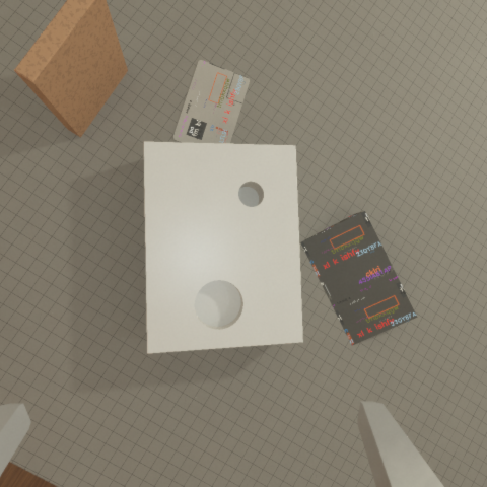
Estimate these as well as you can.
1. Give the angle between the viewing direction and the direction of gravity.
10°
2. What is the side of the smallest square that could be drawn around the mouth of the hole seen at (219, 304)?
0.041 metres
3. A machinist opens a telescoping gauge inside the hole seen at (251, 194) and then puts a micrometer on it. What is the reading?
0.023 metres
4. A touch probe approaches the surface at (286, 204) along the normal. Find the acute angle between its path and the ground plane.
90°
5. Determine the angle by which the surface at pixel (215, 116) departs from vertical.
90°
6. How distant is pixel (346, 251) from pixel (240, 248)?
0.117 metres
